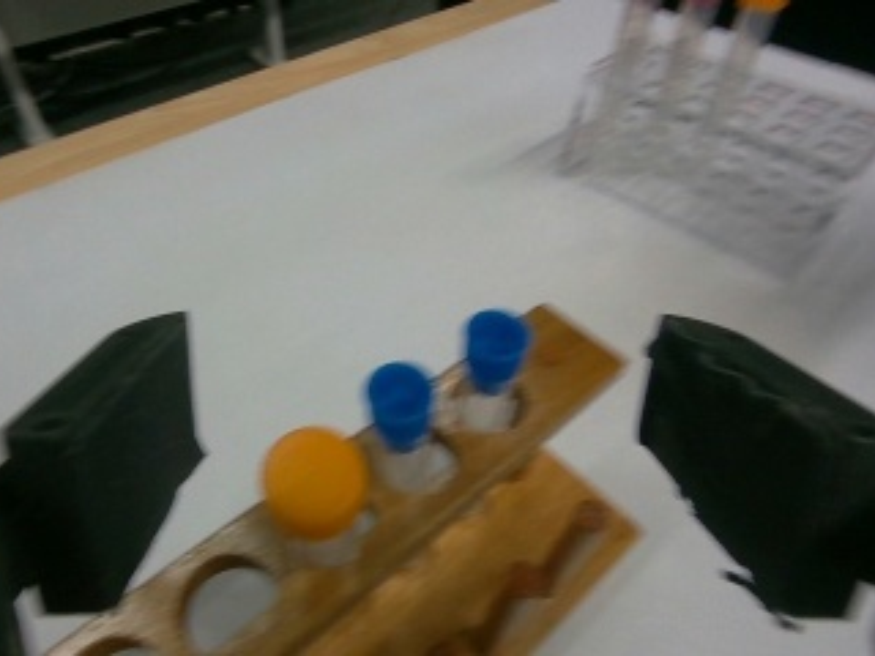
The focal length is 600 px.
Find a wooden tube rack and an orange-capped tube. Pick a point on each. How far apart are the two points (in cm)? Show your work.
Wooden tube rack: pixel (427, 526), depth ≈ 15.1 cm
Orange-capped tube: pixel (315, 482), depth ≈ 11.4 cm
Difference across the image ≈ 3.3 cm
Depth difference = 15.1 − 11.4 = 3.7 cm
Distance = √(difference across the image² + depth difference²) = √(3.3² + 3.7²) = 5.0 cm
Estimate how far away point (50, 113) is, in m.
1.72
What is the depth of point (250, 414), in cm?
27.8
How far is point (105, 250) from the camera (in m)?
0.36
